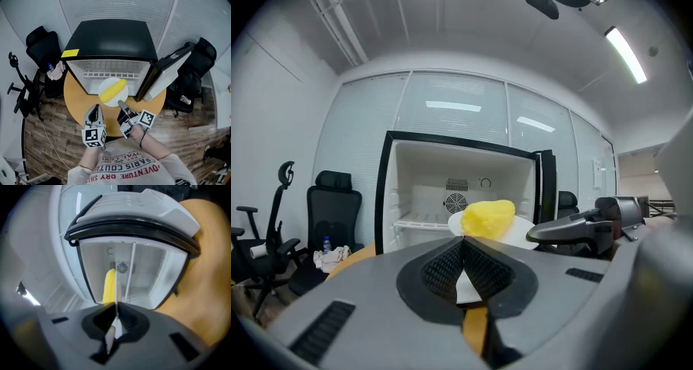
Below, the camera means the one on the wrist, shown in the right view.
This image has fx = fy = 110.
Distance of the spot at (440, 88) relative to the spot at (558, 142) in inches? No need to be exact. 57 inches
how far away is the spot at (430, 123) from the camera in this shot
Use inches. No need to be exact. 36 inches
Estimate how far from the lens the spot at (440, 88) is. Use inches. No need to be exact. 37 inches
